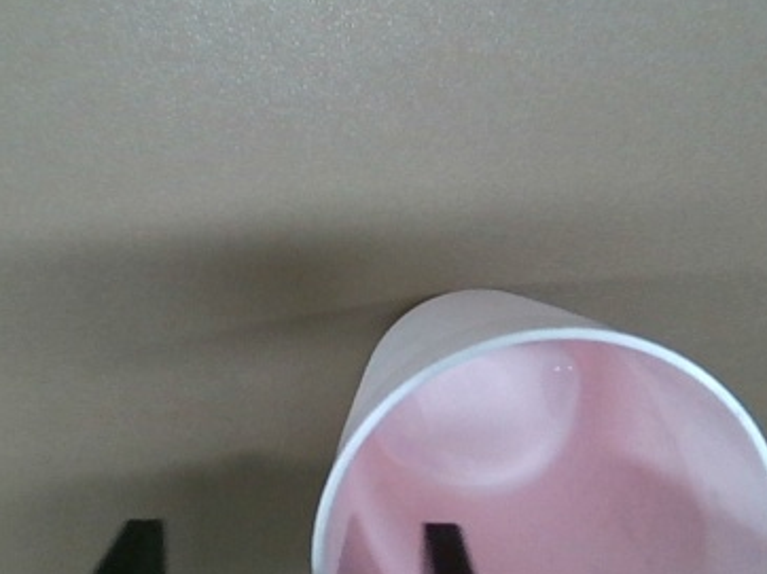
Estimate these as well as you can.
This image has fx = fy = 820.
How far to the side of the end effector does the pink cup lie?
Answer: Right: 0.069m.
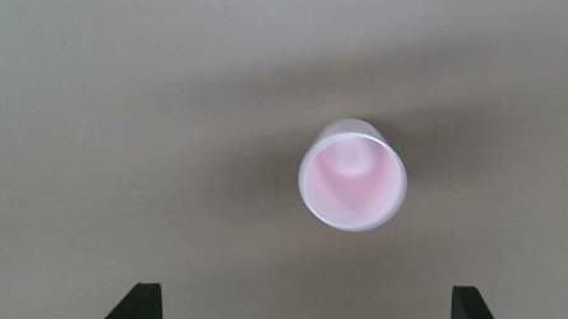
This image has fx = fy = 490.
How far to the side of the end effector does the pink cup lie?
Answer: Right: 0.020m.
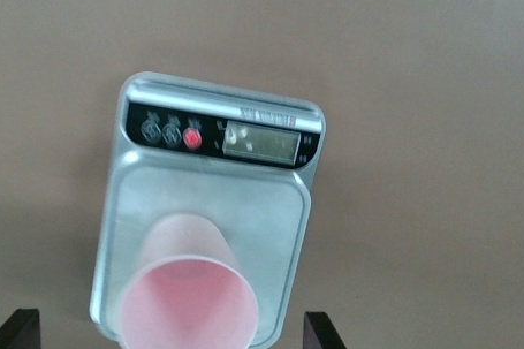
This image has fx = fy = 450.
How far to the side of the end effector does the scale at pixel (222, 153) lie?
Answer: Right: 0.025m.
